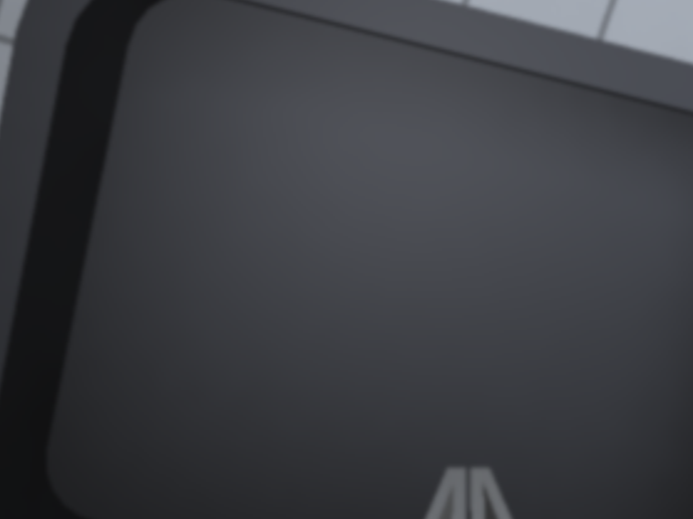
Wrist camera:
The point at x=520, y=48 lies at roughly 16.2 cm from the camera.
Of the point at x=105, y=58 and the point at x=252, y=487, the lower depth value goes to the point at x=105, y=58.
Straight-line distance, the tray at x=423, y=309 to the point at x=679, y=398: 6.1 cm.
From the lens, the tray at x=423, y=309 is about 21.6 cm away.
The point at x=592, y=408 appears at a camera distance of 22.0 cm.
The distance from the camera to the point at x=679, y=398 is 21.9 cm.
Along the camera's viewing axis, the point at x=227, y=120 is 20.8 cm out.
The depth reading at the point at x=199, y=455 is 22.3 cm.
